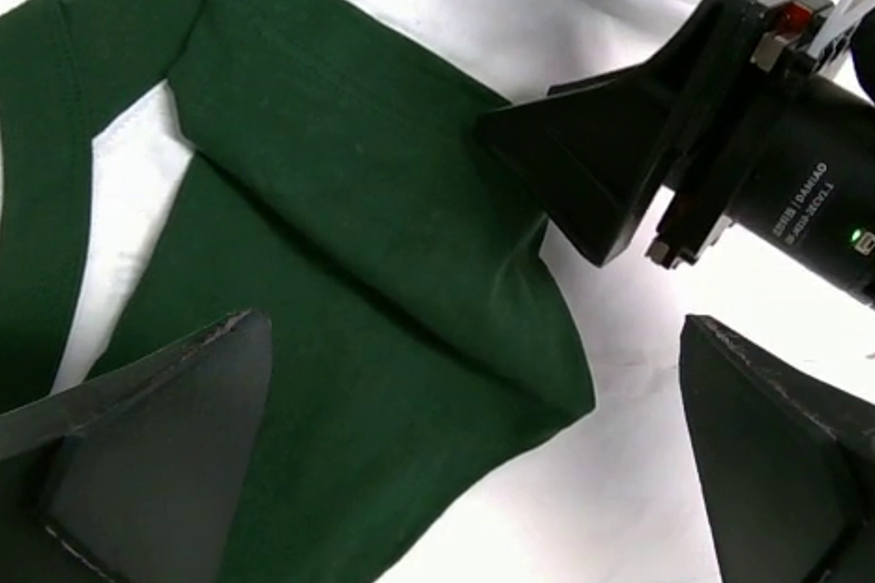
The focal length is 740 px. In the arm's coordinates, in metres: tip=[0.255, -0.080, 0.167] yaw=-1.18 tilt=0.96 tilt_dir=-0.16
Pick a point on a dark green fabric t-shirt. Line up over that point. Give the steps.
Dark green fabric t-shirt: at (343, 207)
Spot straight below the gripper: (239, 256)
Offset right in the picture ≈ 0.036 m
Offset up in the picture ≈ 0.017 m
Picture right, in the arm's axes = (cos(yaw), sin(yaw)) = (cos(-1.18), sin(-1.18)) = (0.381, -0.925)
Picture up, in the arm's axes = (-sin(yaw), cos(yaw)) = (0.925, 0.381)
Move = offset right × picture right + offset up × picture up = 0.036 × (0.381, -0.925) + 0.017 × (0.925, 0.381) = (0.029, -0.027) m
Target = tip + move = (0.255, -0.080) + (0.029, -0.027) = (0.284, -0.107) m
Length of the move = √(0.029² + (-0.027)²) = 0.040 m
Lined up before the move (within 0.02 m)? 0.040 ≥ 0.02, so no
